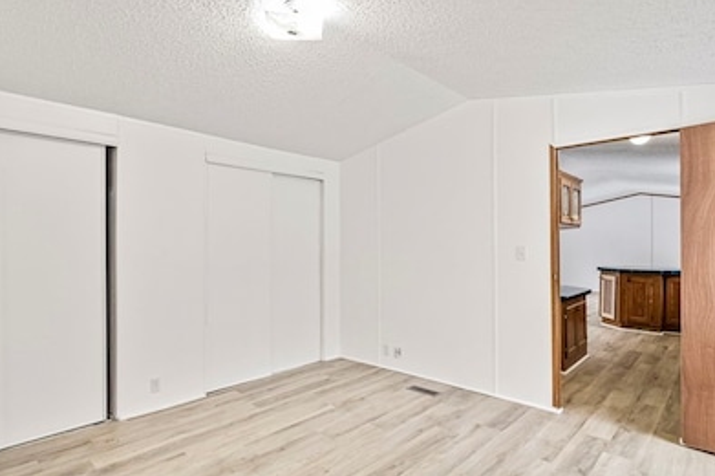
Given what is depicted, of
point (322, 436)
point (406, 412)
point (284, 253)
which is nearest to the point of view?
point (322, 436)

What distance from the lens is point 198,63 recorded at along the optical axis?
8.56ft

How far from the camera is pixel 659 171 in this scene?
701cm

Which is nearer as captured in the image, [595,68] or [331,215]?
[595,68]

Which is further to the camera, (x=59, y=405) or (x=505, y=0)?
(x=59, y=405)

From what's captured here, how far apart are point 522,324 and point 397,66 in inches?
91.2

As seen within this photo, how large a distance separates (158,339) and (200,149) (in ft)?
5.39

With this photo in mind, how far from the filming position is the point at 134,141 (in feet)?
10.1

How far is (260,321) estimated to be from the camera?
4.13 m

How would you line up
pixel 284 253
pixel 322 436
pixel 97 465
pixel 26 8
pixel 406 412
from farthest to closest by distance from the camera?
pixel 284 253 > pixel 406 412 > pixel 322 436 > pixel 97 465 > pixel 26 8

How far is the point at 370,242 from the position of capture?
4.70 m

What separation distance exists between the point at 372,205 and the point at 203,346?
2309mm

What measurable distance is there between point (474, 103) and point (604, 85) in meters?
1.02

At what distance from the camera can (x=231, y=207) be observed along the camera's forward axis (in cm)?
387

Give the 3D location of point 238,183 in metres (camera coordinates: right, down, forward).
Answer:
(-1.18, -0.52, 3.94)

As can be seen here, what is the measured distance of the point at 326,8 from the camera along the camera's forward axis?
2.25 meters

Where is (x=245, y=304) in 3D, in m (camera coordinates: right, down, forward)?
(-1.14, 0.66, 3.99)

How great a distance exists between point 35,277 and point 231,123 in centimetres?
189

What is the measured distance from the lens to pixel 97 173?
2.94 m

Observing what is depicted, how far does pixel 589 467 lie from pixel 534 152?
231 centimetres

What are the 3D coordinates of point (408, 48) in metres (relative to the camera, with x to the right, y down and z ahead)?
(0.29, -1.20, 2.80)

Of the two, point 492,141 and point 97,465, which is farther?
point 492,141

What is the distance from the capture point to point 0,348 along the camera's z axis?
240cm
